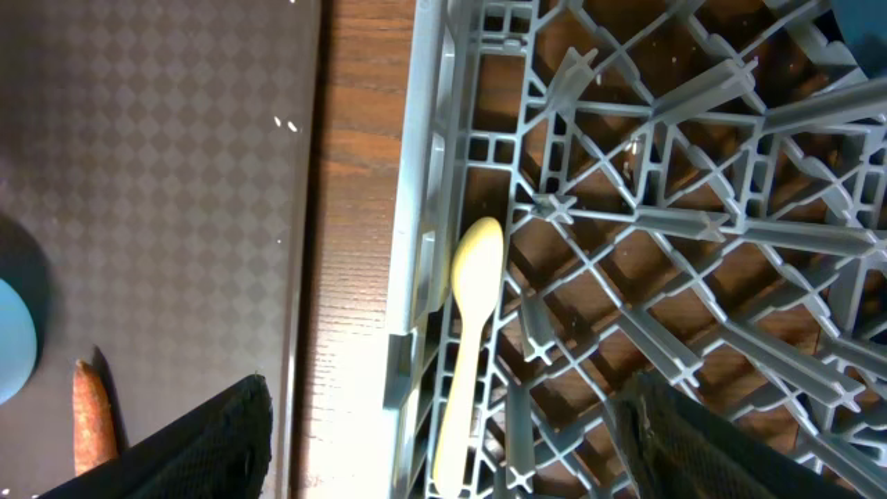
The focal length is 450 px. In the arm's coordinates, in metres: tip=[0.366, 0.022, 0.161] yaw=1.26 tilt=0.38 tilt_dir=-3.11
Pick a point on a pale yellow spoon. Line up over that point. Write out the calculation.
Pale yellow spoon: at (478, 255)
Where the gripper would land: (475, 298)
Gap right in the image ≈ 0.002 m
Gap up in the image ≈ 0.021 m
Image right, in the arm's axes = (cos(yaw), sin(yaw)) = (cos(1.26), sin(1.26)) = (0.306, 0.952)
Image up, in the arm's axes = (-sin(yaw), cos(yaw)) = (-0.952, 0.306)
Move = gap right * image right + gap up * image up = 0.002 * (0.306, 0.952) + 0.021 * (-0.952, 0.306) = (-0.019, 0.008) m
New position = tip + move = (0.366, 0.022) + (-0.019, 0.008) = (0.347, 0.030) m
Distance to move = sqrt((-0.019)^2 + 0.008^2) = 0.021 m
Lined up before the move (within 0.02 m)? 0.021 >= 0.02, so no
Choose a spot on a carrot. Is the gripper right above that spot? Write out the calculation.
Carrot: at (93, 423)
Where the gripper would land: (475, 298)
Gap right in the image ≈ -0.252 m
Gap up in the image ≈ -0.097 m
Image right, in the arm's axes = (cos(yaw), sin(yaw)) = (cos(1.26), sin(1.26)) = (0.306, 0.952)
Image up, in the arm's axes = (-sin(yaw), cos(yaw)) = (-0.952, 0.306)
Move = gap right * image right + gap up * image up = -0.252 * (0.306, 0.952) + (-0.097) * (-0.952, 0.306) = (0.015, -0.270) m
New position = tip + move = (0.366, 0.022) + (0.015, -0.270) = (0.381, -0.248) m
Distance to move = sqrt(0.015^2 + (-0.270)^2) = 0.270 m
Lined up (within 0.02 m)? 0.270 >= 0.02, so no
